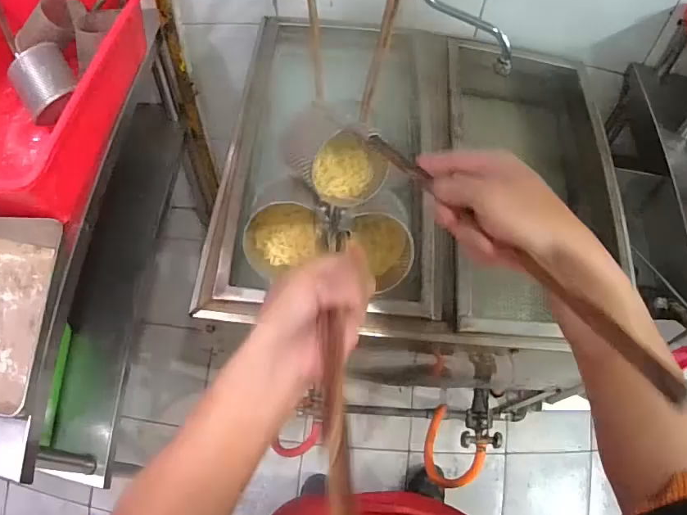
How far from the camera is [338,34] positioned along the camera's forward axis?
0.814 meters

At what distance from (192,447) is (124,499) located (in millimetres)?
84

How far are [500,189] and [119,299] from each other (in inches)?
31.18

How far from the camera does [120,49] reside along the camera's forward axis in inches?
25.92

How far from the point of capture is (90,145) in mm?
651

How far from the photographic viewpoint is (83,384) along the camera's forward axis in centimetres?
82.9

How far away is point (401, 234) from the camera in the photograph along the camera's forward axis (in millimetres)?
644

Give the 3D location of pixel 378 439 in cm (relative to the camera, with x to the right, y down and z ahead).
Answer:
(10.3, 50.0, 132.8)

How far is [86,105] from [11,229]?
0.748ft

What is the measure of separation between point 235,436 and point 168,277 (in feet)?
4.273

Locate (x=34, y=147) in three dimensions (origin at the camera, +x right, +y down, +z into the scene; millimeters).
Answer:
(-505, -183, 705)

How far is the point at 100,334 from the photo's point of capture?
2.848ft

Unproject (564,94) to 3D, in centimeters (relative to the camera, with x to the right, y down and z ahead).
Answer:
(46.4, -33.2, 93.5)

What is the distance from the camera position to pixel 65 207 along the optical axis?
615 mm

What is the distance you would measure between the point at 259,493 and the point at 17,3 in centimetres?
132.7

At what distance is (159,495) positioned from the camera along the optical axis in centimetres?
33.3

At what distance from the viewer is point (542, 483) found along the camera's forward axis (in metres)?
1.360
